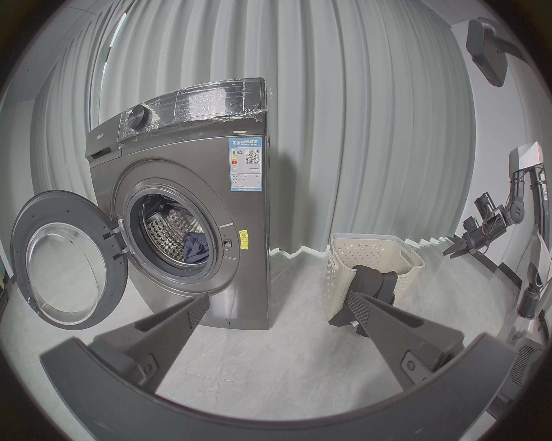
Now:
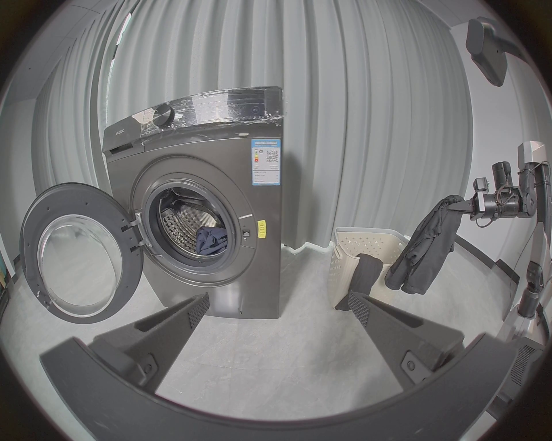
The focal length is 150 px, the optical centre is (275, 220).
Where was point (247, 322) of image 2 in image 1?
[236, 332]
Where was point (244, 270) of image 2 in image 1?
[229, 282]
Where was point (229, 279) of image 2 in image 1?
[215, 290]
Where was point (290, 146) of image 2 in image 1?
[284, 146]
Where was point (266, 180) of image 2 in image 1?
[246, 185]
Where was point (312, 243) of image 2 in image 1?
[308, 248]
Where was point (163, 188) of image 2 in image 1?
[141, 194]
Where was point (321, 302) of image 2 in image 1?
[315, 312]
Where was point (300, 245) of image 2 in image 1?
[296, 250]
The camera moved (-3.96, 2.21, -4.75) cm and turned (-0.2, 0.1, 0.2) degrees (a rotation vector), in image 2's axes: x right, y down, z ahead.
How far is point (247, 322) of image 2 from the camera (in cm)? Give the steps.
In image 1: (236, 332)
Lens distortion: too large to triangulate
Depth by eye ≈ 59.4 cm
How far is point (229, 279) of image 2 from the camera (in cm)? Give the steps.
In image 1: (215, 290)
Lens distortion: too large to triangulate
Depth by eye ≈ 49.7 cm
